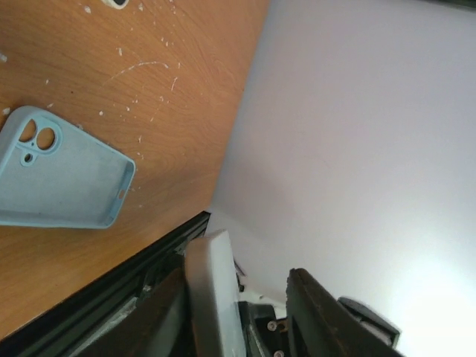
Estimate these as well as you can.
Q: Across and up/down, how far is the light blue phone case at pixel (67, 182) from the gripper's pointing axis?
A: Left: 5.5 inches, down: 1.1 inches
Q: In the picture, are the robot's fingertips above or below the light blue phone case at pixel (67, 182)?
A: Below
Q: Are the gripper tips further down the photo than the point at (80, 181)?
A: Yes
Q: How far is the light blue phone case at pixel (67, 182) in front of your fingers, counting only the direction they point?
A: 5.4 inches
